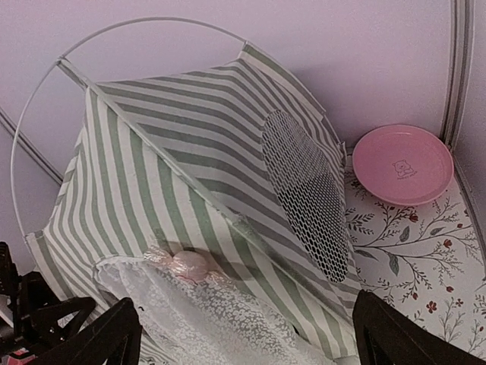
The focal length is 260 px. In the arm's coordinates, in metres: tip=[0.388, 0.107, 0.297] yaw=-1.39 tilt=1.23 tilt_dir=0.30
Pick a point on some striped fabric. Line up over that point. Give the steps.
Striped fabric: pixel (127, 198)
Going straight down, the gripper lands at: (302, 347)
Gap right in the image ≈ -0.083 m
Gap up in the image ≈ 0.079 m
Image right, in the arm's axes = (cos(yaw), sin(yaw)) = (cos(-1.39), sin(-1.39)) = (0.180, -0.984)
Image up, in the arm's axes = (-sin(yaw), cos(yaw)) = (0.984, 0.180)
Move = gap right × image right + gap up × image up = -0.083 × (0.180, -0.984) + 0.079 × (0.984, 0.180) = (0.063, 0.096) m
Goal = tip + move = (0.388, 0.107) + (0.063, 0.096) = (0.451, 0.203) m
Length of the move = √(0.063² + 0.096²) = 0.115 m
Lined up to begin with (within 0.02 m)? 0.115 ≥ 0.02, so no
